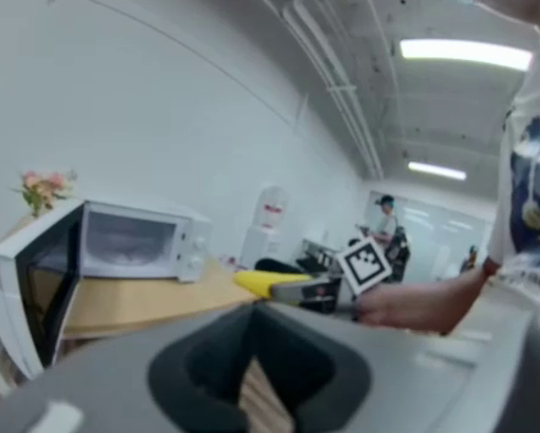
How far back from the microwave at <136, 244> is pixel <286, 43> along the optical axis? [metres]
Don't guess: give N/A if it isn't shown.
1.12 metres
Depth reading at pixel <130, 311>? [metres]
0.38 metres
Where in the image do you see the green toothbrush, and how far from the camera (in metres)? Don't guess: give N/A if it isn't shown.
N/A
